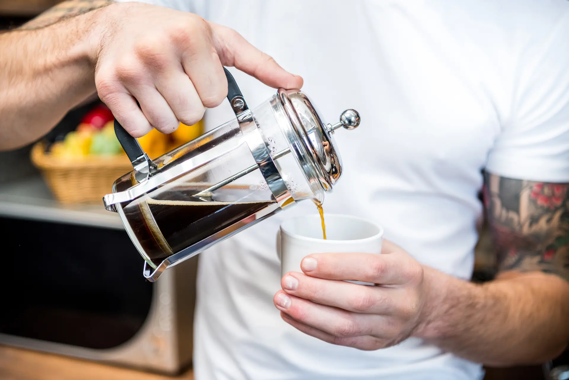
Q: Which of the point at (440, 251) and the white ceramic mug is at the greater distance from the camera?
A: point at (440, 251)
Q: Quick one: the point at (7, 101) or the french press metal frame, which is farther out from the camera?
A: point at (7, 101)
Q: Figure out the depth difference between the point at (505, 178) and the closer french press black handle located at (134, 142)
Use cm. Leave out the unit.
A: 17.0
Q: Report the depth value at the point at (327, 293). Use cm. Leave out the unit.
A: 56.8
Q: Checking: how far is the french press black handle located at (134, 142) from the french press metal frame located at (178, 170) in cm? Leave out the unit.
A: 4.2
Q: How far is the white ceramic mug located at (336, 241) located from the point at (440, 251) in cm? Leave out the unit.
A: 23.6
